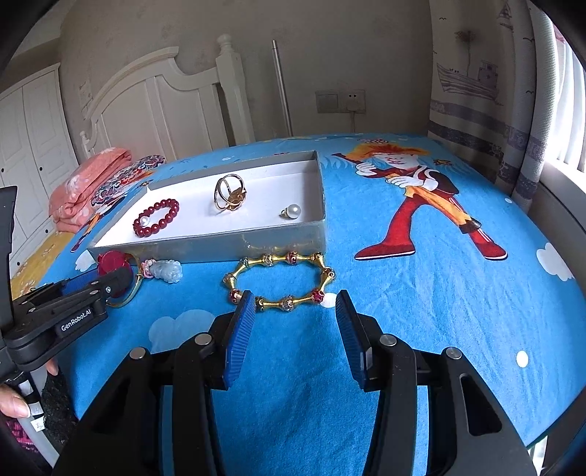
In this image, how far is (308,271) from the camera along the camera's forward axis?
0.169 m

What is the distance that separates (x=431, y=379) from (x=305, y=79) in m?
0.867

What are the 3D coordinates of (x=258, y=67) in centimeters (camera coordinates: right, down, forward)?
(-13.6, -65.8, 65.6)

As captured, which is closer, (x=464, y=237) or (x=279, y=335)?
(x=279, y=335)

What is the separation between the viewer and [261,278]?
17.0 cm

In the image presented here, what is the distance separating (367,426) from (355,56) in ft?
2.881

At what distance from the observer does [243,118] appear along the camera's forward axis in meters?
0.749

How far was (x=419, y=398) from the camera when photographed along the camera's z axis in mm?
84

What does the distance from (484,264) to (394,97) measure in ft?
2.378

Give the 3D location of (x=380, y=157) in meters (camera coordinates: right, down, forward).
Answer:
(0.139, -0.136, 0.329)

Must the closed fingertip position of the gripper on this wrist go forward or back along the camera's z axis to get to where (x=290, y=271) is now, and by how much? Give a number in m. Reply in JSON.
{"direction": "forward", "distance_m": 0.043}

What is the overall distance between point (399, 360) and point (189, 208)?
291mm

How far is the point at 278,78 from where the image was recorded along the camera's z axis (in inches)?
23.77

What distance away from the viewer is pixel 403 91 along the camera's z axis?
583 millimetres

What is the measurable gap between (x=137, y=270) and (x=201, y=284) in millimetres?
90

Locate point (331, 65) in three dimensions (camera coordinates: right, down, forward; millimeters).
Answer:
(128, -611, 598)

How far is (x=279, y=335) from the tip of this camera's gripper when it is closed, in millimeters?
23

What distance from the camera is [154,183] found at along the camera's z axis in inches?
12.76

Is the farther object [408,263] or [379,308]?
[408,263]

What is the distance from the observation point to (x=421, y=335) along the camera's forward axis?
11.3cm

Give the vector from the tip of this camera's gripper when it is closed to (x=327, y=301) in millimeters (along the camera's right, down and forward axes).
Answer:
(21, 3, 16)

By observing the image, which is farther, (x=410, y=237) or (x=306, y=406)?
(x=410, y=237)

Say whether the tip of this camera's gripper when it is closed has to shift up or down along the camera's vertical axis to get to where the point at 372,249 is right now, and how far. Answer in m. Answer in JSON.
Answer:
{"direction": "up", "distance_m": 0.030}

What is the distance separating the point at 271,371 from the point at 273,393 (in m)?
0.014

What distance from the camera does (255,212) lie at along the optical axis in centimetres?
24.1

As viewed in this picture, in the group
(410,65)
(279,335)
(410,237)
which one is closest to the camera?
(279,335)

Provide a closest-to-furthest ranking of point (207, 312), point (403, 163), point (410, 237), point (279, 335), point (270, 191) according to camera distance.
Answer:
point (279, 335) → point (207, 312) → point (410, 237) → point (270, 191) → point (403, 163)
